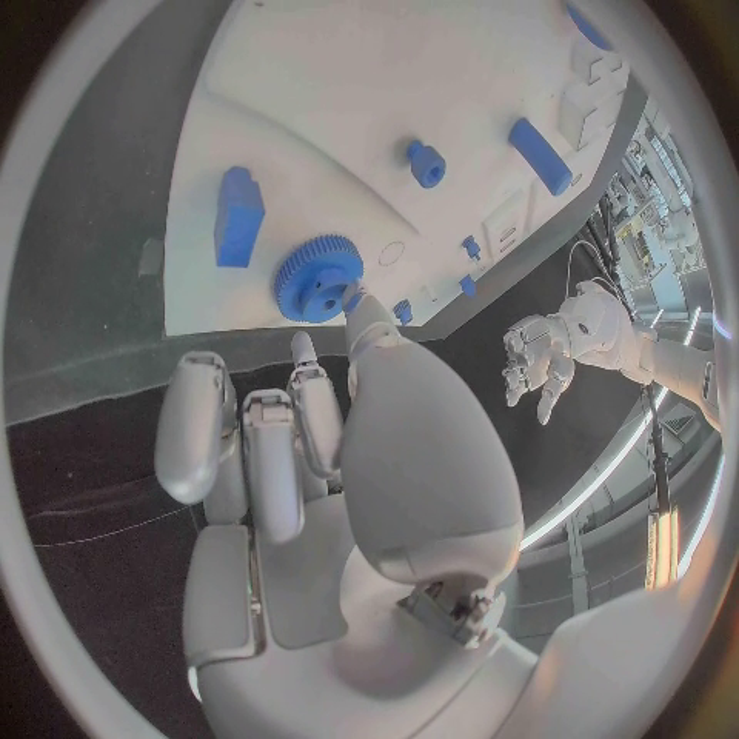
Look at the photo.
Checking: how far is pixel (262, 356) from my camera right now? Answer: 197 mm
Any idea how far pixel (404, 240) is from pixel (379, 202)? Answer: 48 mm
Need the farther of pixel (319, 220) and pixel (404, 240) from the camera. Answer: pixel (404, 240)
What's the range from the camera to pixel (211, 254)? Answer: 78 mm
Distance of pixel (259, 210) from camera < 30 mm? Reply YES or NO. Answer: NO
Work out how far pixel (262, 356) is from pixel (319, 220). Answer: 138 mm
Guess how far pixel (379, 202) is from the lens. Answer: 103 mm
